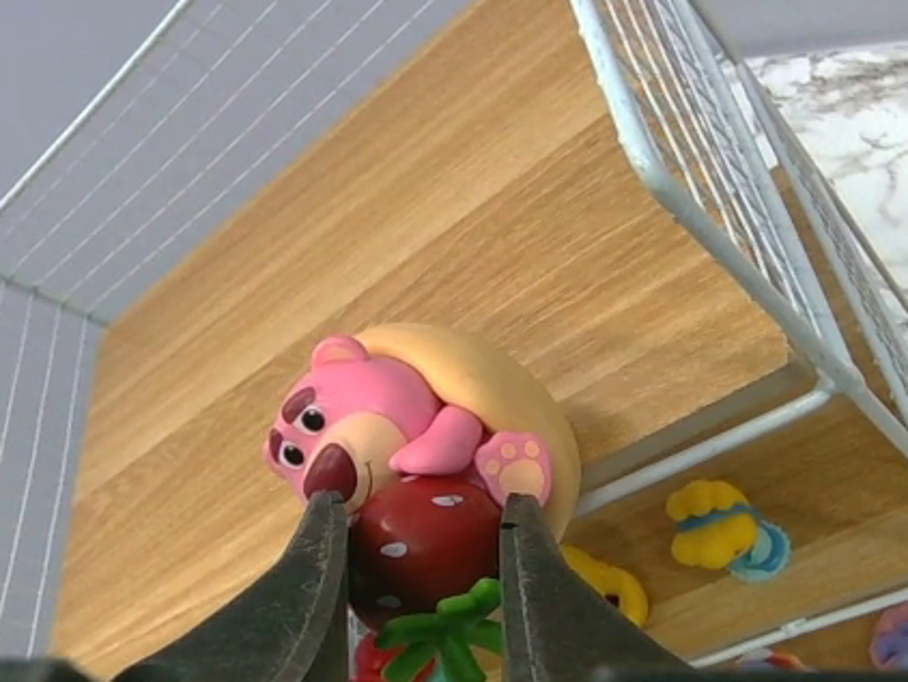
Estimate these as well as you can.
I need to move sideways to line up with the pink bear toy at [364, 424], and the move is 1.2 cm to the left.
Looking down the gripper's axis, the fingertips are behind the pink bear toy at [364, 424] by 1.0 cm.
